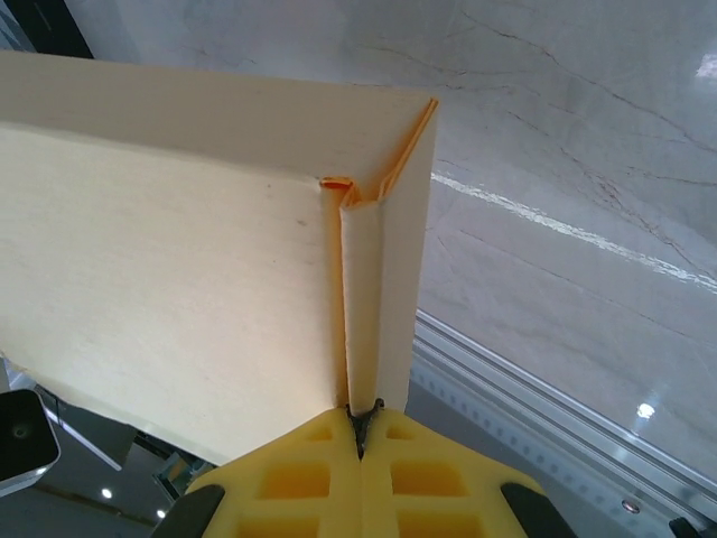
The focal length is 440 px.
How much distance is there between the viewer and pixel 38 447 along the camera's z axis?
213 mm

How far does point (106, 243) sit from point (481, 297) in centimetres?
19.3

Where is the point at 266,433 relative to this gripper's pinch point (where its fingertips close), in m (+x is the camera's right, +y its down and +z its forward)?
(-0.024, 0.007, 0.020)

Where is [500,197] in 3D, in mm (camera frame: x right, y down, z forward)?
(59, -29, 177)

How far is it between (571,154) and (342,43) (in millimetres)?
99

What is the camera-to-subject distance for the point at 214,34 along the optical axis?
0.777ft

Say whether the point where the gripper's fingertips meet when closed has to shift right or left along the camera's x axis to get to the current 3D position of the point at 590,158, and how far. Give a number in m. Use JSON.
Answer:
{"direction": "right", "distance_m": 0.074}

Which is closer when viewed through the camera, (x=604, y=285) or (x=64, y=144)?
(x=64, y=144)

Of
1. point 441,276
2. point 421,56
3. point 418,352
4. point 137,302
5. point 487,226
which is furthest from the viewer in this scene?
point 418,352

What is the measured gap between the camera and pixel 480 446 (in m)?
0.410

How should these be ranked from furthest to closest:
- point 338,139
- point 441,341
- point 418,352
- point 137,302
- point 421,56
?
point 418,352 → point 441,341 → point 421,56 → point 137,302 → point 338,139

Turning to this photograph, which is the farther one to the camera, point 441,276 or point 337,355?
point 441,276

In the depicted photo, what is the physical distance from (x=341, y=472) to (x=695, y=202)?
12.7cm

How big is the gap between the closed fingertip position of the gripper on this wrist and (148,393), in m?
0.076

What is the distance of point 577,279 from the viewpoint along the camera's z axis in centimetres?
17.8

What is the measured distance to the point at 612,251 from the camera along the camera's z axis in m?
0.157

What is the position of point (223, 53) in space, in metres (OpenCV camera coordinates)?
(-0.072, -0.121, 0.244)

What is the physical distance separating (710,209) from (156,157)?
5.64 inches

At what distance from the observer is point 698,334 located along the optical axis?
15.6cm

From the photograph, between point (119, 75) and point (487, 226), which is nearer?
point (119, 75)

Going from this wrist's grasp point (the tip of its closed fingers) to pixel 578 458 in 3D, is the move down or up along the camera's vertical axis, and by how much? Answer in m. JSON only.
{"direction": "down", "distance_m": 0.089}

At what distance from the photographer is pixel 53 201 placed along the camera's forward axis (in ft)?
0.274

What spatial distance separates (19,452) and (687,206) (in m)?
0.287

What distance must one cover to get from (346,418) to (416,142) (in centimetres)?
5.2

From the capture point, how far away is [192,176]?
0.210 ft

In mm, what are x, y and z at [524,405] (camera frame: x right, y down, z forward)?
(113, 89, 288)

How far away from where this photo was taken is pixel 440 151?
0.182 meters
